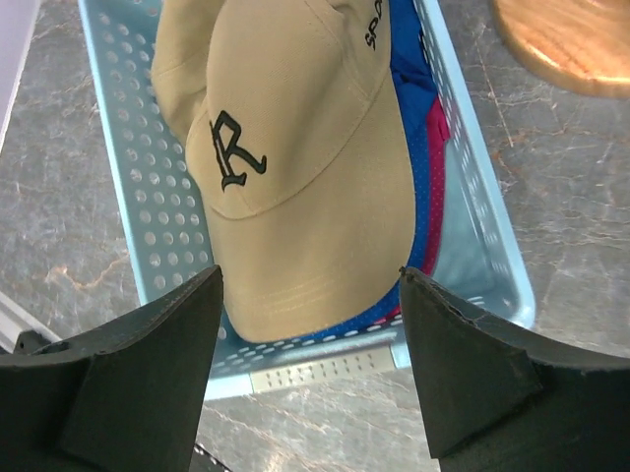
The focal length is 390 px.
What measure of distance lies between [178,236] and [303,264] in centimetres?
10.5

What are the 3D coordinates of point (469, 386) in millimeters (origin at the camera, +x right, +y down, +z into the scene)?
(34, 33, 85)

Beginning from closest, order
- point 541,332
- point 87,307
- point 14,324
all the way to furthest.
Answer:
1. point 541,332
2. point 87,307
3. point 14,324

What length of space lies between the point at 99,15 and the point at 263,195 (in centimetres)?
18.6

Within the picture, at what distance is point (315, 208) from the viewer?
0.717ft

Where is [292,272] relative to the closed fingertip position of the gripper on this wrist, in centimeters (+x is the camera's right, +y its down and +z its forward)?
(-1.1, 0.4, 7.6)

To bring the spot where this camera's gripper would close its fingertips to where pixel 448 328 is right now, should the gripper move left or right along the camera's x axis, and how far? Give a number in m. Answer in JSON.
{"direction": "right", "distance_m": 0.036}

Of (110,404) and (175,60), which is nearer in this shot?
(110,404)

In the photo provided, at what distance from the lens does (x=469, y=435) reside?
8.5 centimetres

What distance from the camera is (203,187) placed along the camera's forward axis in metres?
0.260

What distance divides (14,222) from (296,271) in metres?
0.373

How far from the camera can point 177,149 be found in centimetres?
29.5

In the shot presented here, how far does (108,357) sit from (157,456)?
0.037m

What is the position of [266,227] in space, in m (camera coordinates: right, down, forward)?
(-0.029, -0.006, 0.227)

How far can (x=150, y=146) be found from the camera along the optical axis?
27.4cm

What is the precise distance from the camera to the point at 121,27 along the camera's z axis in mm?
280

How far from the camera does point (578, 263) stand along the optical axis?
22.2 cm

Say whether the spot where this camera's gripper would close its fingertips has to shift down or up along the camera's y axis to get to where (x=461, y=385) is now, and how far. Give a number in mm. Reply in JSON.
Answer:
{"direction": "down", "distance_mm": 18}

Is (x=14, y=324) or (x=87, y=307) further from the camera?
(x=14, y=324)

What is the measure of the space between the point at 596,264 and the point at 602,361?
0.192 m

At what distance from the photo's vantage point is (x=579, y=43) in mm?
205

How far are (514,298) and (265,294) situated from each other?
13.4 cm

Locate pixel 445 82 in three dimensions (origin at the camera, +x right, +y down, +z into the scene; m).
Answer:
(0.063, -0.075, 0.184)

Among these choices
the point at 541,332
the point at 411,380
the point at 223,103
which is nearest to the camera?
the point at 223,103

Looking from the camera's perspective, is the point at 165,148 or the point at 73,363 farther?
the point at 165,148

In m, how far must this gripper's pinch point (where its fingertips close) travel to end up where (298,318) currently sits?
0.078

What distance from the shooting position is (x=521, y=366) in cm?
6.4
